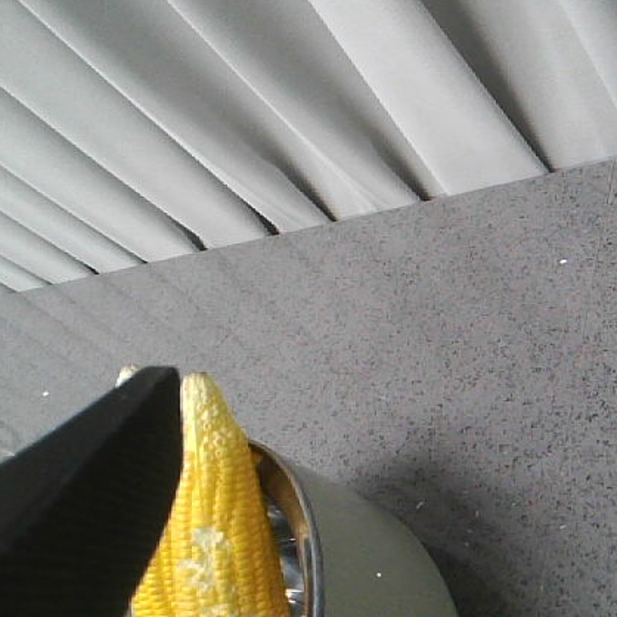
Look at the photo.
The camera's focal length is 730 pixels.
- Robot, how far are your fingertips from the corn near <214, 564>? Answer in cm.
- 25.6 cm
